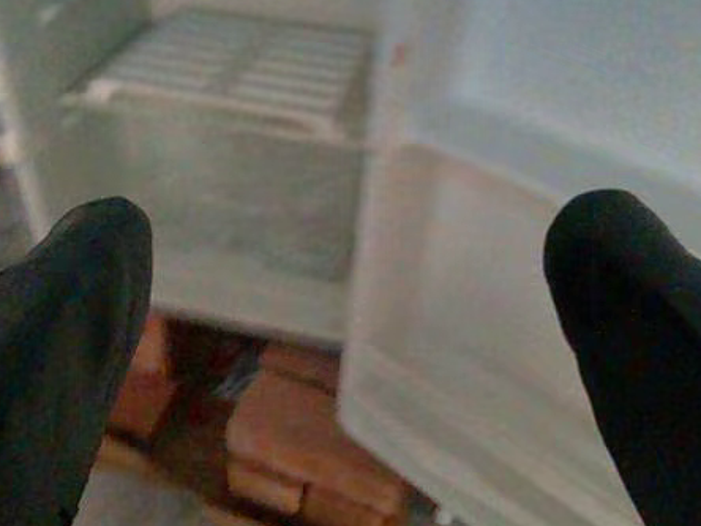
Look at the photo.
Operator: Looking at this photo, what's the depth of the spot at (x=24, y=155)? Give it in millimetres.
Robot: 674
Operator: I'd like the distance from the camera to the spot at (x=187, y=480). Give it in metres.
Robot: 0.840
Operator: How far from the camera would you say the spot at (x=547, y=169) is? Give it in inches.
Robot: 16.0
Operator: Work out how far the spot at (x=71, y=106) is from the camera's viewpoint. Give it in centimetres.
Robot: 71.6
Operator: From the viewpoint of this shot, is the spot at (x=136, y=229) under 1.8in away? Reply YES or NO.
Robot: NO
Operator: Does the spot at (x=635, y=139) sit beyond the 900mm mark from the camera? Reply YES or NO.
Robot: NO
